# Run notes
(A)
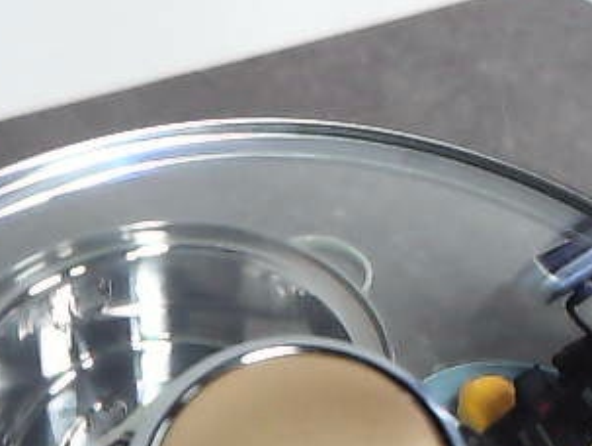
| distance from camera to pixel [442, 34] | 43.1 inches |
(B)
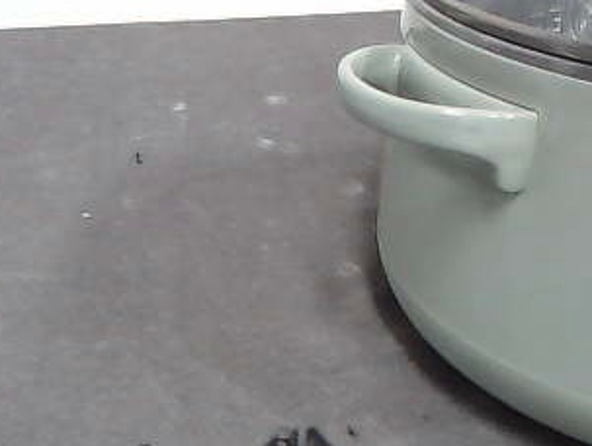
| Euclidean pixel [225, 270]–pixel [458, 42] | 6.9 inches |
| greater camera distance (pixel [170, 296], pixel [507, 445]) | Pixel [170, 296] |
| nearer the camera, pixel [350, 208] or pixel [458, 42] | Pixel [458, 42] |
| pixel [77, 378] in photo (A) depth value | 7.4 inches |
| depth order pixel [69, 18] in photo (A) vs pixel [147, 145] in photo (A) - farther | Pixel [69, 18] in photo (A) |
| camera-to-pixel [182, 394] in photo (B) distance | 13.0 inches |
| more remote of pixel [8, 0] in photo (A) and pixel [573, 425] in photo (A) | Pixel [8, 0] in photo (A) |
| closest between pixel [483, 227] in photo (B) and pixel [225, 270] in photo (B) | Pixel [483, 227] in photo (B) |
